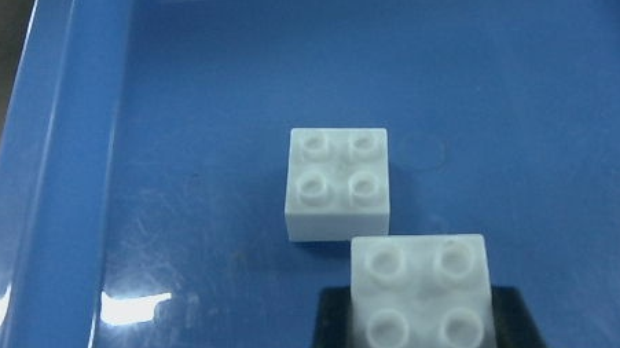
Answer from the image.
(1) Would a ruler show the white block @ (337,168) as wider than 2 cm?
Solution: Yes
